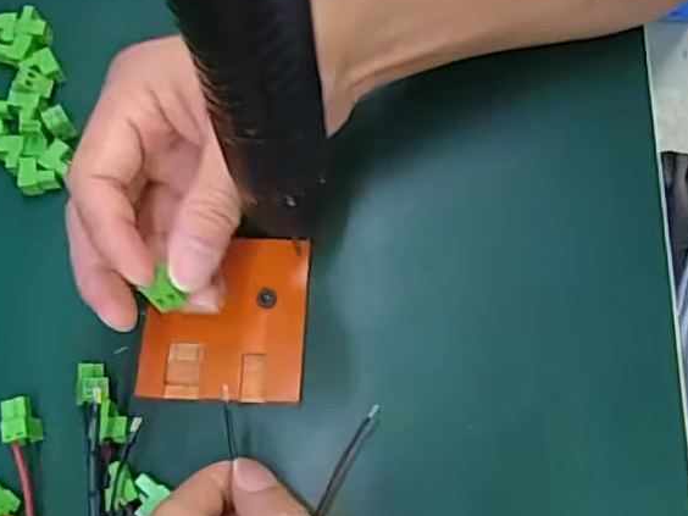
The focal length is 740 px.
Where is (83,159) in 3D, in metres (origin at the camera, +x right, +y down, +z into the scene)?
(-0.093, -0.035, 0.267)

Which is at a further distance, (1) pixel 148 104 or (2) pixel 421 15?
(2) pixel 421 15

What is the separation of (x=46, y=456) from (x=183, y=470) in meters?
0.061

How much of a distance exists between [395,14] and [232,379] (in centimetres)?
17.2

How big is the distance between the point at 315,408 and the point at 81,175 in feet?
0.456

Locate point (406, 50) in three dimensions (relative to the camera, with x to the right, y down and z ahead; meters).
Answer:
(0.028, -0.091, 0.325)

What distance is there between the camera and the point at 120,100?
0.883ft

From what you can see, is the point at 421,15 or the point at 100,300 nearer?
the point at 100,300

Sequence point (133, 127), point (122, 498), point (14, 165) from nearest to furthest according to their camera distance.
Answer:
point (133, 127) → point (122, 498) → point (14, 165)

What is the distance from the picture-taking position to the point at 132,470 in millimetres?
311

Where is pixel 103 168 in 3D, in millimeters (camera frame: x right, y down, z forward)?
(-86, -32, 267)

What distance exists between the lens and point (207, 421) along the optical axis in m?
0.321

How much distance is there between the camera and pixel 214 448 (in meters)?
0.318

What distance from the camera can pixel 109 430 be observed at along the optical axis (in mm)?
313

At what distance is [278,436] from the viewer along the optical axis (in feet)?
1.051

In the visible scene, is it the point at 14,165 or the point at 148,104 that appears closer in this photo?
the point at 148,104

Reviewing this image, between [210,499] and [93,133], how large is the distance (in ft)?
0.454

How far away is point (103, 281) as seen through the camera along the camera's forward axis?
276 mm

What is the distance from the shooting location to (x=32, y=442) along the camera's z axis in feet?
1.056

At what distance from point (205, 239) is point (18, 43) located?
0.647 ft

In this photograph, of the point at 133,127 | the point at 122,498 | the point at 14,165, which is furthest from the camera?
the point at 14,165

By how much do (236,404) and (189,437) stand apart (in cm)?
2.4

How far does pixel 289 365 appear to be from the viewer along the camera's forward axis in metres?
0.328
